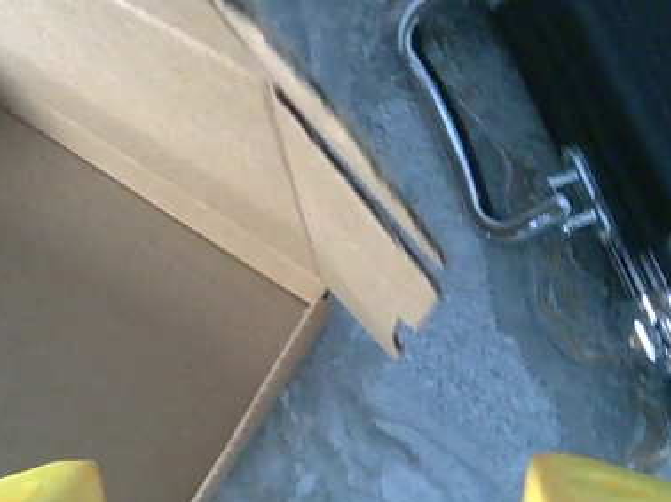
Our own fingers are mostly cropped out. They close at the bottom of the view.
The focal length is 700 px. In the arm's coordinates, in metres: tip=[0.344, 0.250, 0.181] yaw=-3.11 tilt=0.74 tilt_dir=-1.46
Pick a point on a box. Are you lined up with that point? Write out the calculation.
Box: pixel (54, 217)
Where the gripper would land if lowered vertically: (348, 455)
Error right in the picture: about -0.115 m
Error up in the picture: about 0.094 m
Picture right, in the arm's axes = (cos(yaw), sin(yaw)) = (cos(-3.11), sin(-3.11)) = (-1.000, -0.032)
Picture up, in the arm's axes = (-sin(yaw), cos(yaw)) = (0.032, -1.000)
Move = error right * picture right + error up * picture up = -0.115 * (-1.000, -0.032) + 0.094 * (0.032, -1.000) = (0.118, -0.090) m
Goal = tip + move = (0.344, 0.250) + (0.118, -0.090) = (0.462, 0.160) m
Length of the move = sqrt(0.118^2 + (-0.090)^2) = 0.148 m
Lined up (within 0.02 m)? 0.148 >= 0.02, so no
